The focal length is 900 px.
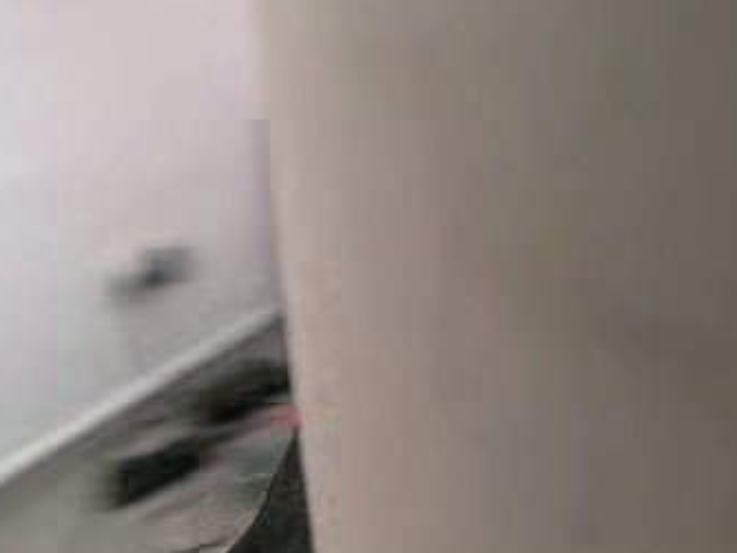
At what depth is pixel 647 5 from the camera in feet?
0.197

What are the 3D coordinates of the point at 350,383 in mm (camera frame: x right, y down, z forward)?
(-1, 10, 79)

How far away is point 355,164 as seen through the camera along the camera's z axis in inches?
2.88

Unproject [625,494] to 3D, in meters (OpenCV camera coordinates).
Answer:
(0.020, 0.017, 0.068)

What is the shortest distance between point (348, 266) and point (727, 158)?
1.24 inches

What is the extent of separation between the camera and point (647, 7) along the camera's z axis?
0.060 meters

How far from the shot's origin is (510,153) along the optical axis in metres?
0.065

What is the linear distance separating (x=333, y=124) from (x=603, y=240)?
24 millimetres

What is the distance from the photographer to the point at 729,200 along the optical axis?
0.199ft

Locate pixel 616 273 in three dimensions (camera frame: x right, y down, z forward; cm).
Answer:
(1.8, 0.0, 6.4)

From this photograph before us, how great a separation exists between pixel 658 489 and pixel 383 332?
2.6 centimetres

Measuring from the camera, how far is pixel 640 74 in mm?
61

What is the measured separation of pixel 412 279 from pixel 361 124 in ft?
0.041

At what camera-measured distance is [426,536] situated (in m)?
0.077

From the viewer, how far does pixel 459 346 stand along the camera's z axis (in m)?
0.071

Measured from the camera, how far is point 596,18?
0.061 meters
